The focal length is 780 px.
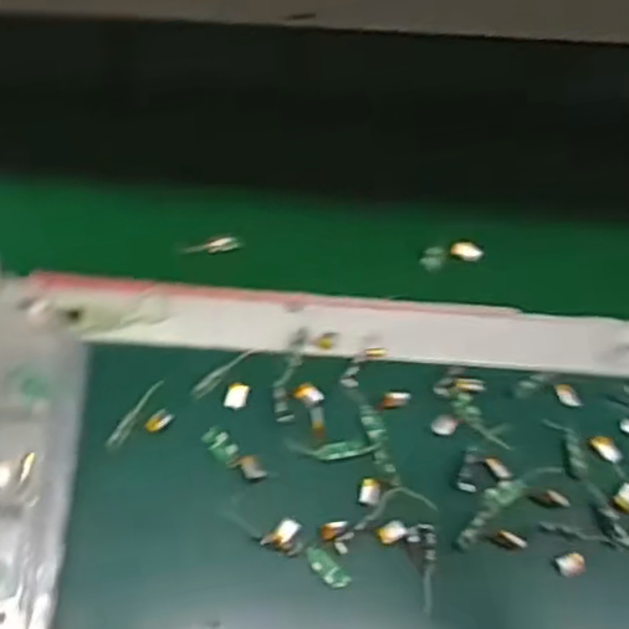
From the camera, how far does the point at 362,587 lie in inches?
18.37

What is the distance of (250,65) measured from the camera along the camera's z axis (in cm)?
95.0

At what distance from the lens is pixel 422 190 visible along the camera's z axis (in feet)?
2.961

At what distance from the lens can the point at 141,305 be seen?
54.3 centimetres

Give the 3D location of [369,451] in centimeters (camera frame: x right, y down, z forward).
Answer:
(3.3, 8.7, 50.5)

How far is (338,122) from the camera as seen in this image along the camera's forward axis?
933mm

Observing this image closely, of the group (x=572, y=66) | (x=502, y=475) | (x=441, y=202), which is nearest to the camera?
(x=502, y=475)

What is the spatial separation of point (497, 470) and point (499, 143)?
1.413 ft

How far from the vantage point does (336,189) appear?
0.946 meters

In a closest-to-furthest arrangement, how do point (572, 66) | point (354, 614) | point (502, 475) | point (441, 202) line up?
point (354, 614)
point (502, 475)
point (572, 66)
point (441, 202)

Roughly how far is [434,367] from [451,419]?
3.7 cm

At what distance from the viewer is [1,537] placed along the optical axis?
1.323 ft

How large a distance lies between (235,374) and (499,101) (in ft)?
1.531

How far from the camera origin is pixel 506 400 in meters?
0.539

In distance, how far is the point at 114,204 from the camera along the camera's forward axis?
0.976 m

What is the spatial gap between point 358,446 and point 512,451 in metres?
0.097

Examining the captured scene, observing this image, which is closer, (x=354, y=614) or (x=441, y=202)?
(x=354, y=614)

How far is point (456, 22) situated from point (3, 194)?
1.807 feet

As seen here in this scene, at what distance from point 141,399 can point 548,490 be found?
0.849 feet

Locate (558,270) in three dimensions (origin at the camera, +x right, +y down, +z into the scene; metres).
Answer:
(0.225, -0.040, 0.804)

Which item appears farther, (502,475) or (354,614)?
(502,475)

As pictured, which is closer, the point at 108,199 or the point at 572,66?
the point at 572,66

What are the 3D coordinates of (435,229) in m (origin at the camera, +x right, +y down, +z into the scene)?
(0.127, -0.092, 0.900)
